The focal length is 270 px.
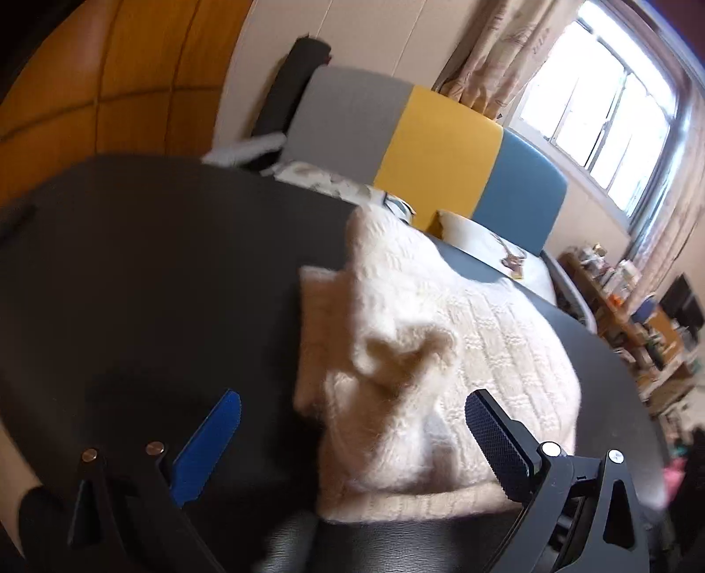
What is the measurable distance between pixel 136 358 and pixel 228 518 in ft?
0.441

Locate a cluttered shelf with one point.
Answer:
[621,320]

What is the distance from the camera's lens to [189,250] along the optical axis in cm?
25.9

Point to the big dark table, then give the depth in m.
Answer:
(132, 265), 0.215 m

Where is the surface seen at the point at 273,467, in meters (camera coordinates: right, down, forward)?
(-0.050, 0.102, 0.147)

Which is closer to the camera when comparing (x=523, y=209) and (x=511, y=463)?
(x=511, y=463)

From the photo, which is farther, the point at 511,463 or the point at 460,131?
the point at 460,131

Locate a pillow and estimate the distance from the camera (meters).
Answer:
[476,234], 0.797 meters

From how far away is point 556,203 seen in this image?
32.54 inches

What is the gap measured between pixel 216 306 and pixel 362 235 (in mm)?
141

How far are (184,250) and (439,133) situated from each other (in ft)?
2.968

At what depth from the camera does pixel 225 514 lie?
0.377ft

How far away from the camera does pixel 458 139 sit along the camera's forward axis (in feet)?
2.539

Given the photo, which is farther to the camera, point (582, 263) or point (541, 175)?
point (582, 263)

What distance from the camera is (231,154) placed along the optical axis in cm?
57.3

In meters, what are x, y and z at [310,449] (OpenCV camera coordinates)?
(-0.028, 0.096, 0.165)

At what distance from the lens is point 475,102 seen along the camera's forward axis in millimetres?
771

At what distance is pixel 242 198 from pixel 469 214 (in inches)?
32.26

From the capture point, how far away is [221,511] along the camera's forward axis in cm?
11.5

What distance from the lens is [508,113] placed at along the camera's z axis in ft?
2.766

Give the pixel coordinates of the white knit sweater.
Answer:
(485,335)
